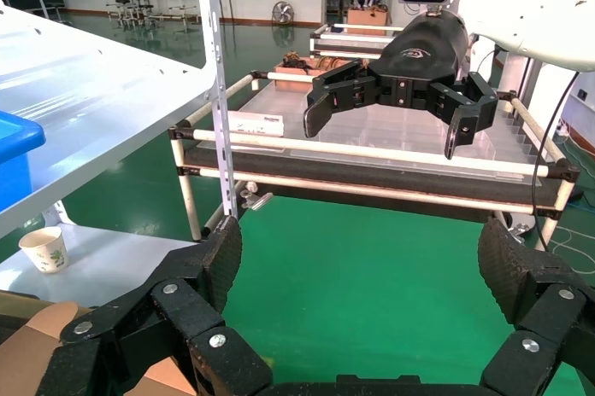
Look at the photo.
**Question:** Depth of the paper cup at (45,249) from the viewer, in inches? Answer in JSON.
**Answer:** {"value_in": 30.4}

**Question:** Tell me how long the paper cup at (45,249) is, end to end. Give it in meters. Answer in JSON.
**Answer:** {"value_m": 0.096}

